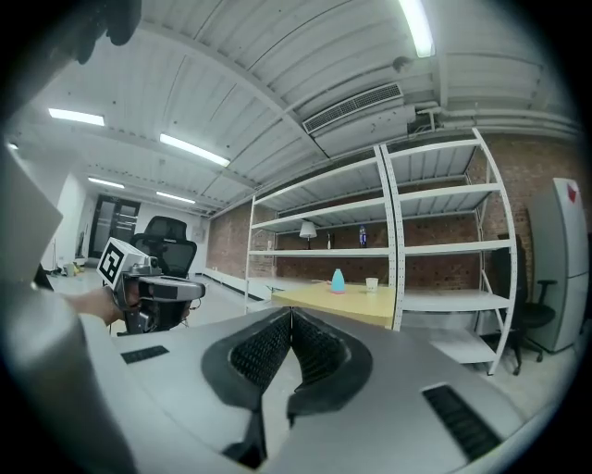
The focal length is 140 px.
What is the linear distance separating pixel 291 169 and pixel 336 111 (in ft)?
5.60

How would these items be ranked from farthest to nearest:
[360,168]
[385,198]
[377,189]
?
[377,189]
[360,168]
[385,198]

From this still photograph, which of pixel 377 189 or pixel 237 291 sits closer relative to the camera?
pixel 377 189

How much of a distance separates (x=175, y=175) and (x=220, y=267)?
3081mm

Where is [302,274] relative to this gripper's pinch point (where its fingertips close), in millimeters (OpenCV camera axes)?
(159, 536, 2127)

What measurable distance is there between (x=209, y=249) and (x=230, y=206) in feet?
7.77

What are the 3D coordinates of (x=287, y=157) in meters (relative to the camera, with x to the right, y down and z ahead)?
(-0.107, -1.589, 2.532)

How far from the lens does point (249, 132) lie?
1895 millimetres

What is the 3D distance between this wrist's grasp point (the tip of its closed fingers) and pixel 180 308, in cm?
22.2

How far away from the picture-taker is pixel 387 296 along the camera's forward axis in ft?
2.10

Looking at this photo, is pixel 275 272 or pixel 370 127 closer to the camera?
pixel 370 127

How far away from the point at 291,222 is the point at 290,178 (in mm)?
1304

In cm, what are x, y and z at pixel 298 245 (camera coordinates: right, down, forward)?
(9.6, 12.7, 238.4)

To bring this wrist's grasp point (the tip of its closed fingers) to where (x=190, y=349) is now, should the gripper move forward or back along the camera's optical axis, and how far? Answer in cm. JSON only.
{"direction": "back", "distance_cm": 6.2}

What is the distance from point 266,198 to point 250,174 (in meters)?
1.53

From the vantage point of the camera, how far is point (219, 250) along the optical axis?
4569 millimetres

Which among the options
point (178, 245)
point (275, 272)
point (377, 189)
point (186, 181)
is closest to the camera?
point (178, 245)

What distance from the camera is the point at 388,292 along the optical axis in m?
0.73

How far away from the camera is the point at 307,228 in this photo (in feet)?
5.46

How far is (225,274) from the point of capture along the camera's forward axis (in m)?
4.00

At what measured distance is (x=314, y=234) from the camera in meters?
1.67

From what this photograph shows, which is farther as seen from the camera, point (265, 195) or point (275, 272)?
point (265, 195)

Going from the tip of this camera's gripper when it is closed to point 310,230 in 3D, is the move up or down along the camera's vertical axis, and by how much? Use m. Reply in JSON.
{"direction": "up", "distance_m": 0.152}

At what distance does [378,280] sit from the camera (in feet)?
4.89

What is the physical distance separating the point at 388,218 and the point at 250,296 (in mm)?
3107

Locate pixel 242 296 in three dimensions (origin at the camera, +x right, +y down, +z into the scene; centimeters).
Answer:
(-120.2, 140.8, 313.1)

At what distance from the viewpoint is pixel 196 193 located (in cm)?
395.3
